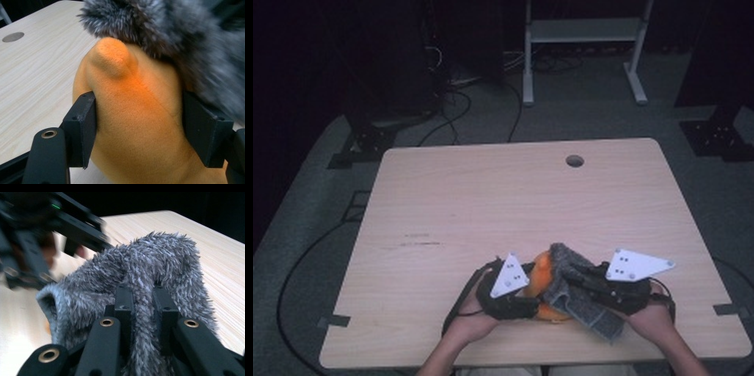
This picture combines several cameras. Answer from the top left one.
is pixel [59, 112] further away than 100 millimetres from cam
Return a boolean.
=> True
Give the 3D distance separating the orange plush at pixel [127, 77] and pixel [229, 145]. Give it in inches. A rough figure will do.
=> roughly 2 inches
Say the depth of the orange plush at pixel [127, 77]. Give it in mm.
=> Close to 86 millimetres.
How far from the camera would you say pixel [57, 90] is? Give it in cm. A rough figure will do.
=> Around 25 centimetres.
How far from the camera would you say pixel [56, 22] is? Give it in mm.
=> That's 432 millimetres.
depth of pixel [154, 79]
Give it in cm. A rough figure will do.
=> Close to 10 centimetres.
